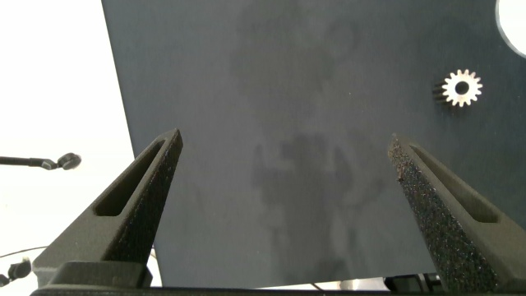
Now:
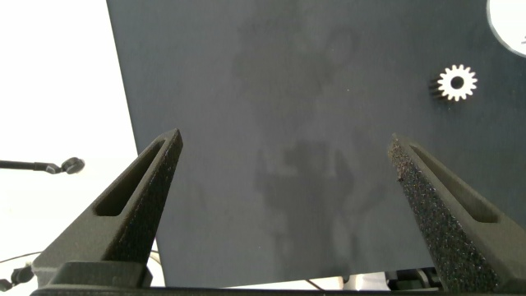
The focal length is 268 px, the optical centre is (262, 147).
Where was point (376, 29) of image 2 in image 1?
[379, 30]
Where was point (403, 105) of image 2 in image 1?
[406, 109]
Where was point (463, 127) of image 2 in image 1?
[467, 133]
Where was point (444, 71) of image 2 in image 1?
[449, 76]
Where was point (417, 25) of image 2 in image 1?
[422, 26]
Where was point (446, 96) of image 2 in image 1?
[450, 102]
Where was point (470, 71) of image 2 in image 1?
[475, 76]
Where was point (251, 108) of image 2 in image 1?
[251, 111]
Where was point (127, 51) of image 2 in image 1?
[123, 49]
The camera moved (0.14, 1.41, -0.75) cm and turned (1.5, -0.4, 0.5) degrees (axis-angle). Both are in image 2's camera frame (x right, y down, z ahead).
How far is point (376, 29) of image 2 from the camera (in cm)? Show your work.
In image 1: (379, 30)
Lens distortion: small
With the camera's turn undone = (379, 30) rotated by (-1.5, 0.4, -0.5) degrees = (379, 37)
Parallax in y = 37 - 29 = 8 px, too small to triangulate
Depth ≈ 34.4 cm
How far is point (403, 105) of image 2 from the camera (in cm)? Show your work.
In image 1: (406, 109)
Lens distortion: small
With the camera's turn undone = (406, 109) rotated by (-1.5, 0.4, -0.5) degrees = (408, 115)
Parallax in y = 115 - 105 = 10 px
Pixels from centre = 115 - 147 = -32 px
Depth = (focal length * move down - pixels from centre * move ahead) / parallax = (268 * 1.41 - (-32) * (-0.75)) / 10 = (377.88 - 24) / 10 = 353.88 / 10 = 35.4 cm
